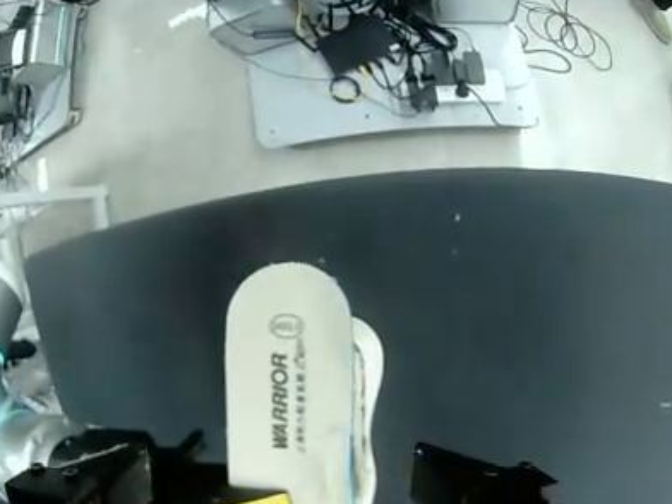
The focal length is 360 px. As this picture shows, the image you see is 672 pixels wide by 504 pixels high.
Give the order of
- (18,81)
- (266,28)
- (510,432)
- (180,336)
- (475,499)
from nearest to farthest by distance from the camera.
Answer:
(475,499) → (510,432) → (180,336) → (266,28) → (18,81)

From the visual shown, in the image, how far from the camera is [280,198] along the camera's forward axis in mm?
333

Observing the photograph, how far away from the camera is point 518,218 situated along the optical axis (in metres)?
0.28

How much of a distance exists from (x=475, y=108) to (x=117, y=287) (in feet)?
2.97

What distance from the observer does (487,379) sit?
0.29m

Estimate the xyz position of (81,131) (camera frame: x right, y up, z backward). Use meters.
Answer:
(-1.135, 0.640, -1.333)

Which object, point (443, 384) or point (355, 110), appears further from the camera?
point (355, 110)

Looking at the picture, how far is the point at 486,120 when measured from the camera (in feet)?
2.83

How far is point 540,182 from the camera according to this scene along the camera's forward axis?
0.883 ft

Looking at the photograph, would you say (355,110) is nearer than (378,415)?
No

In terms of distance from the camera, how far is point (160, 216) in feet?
1.23

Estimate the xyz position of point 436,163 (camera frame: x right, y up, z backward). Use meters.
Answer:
(0.286, 0.257, -0.987)

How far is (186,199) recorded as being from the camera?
122.2 centimetres

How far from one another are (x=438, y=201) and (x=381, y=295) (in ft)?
0.31

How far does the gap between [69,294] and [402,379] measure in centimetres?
48.7

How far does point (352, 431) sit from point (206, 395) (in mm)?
289

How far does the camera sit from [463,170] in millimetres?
290

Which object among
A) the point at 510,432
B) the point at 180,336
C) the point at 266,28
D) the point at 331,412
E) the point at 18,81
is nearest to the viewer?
the point at 331,412

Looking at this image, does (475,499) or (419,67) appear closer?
(475,499)

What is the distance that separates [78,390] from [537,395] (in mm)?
668

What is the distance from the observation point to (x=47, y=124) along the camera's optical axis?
130.1cm

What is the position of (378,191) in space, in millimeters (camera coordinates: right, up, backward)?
(37, 53, -309)

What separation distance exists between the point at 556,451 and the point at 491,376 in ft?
0.39
